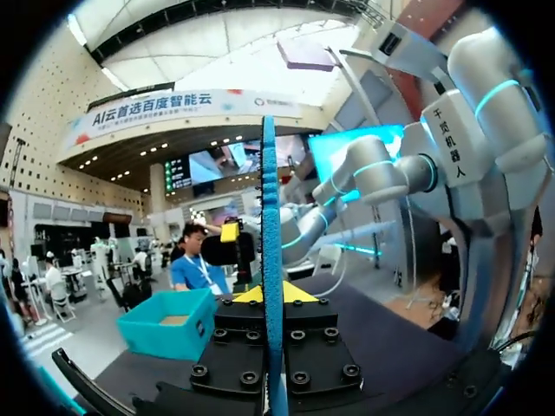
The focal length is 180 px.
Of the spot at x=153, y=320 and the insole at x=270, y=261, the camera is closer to the insole at x=270, y=261.
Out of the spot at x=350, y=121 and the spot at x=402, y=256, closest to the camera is the spot at x=402, y=256.
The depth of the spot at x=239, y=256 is 0.35m.
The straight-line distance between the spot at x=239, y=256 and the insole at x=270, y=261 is 0.29m.
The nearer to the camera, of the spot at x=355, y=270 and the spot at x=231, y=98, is the spot at x=355, y=270.
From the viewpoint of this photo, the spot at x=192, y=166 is 5.87m away.
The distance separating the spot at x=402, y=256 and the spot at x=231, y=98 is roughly 5.65m.
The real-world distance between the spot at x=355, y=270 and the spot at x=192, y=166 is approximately 5.89m.
